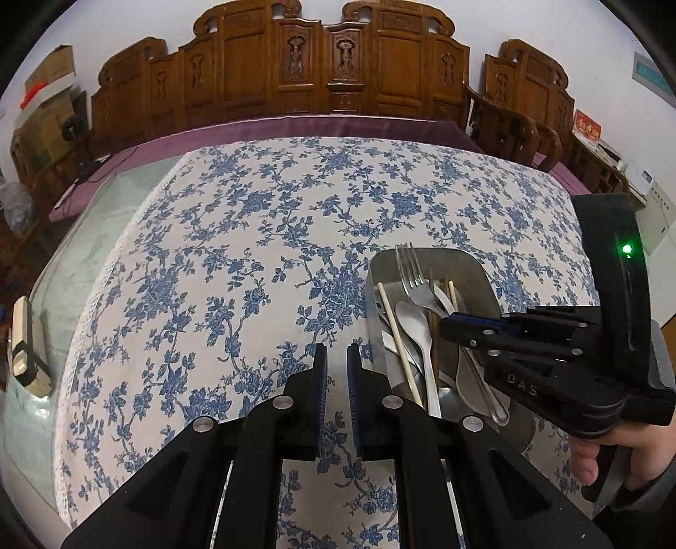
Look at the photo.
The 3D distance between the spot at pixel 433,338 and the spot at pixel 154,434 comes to 29.5 centimeters.
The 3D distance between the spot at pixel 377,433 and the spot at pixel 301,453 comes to 2.4 centimeters.
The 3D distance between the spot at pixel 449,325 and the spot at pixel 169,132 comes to 147.6 centimeters.
